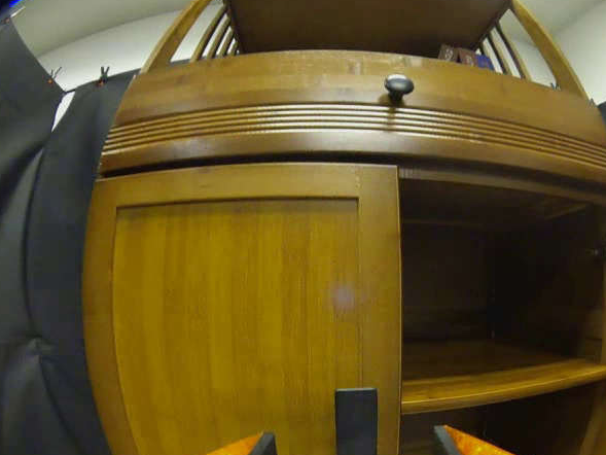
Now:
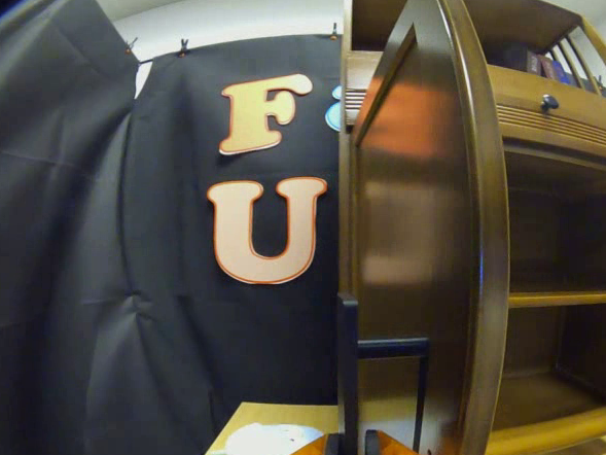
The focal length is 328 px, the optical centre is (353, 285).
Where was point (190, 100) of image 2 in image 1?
[98, 133]
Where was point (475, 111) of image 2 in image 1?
moved
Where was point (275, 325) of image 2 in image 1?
hidden
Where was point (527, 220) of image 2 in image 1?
[431, 261]
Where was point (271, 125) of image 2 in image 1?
hidden
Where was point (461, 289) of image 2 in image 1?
moved
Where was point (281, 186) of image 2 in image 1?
hidden
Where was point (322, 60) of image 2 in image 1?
hidden
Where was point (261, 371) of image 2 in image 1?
hidden
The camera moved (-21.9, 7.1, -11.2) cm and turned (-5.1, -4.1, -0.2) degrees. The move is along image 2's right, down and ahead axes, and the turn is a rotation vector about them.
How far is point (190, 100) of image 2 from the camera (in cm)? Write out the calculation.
Match in image 1: (98, 133)
Lens distortion: too large to triangulate
Depth ≈ 79.9 cm
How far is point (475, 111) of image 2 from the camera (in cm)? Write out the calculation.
Match in image 1: it moved, so can't triangulate
Depth ≈ 11.3 cm
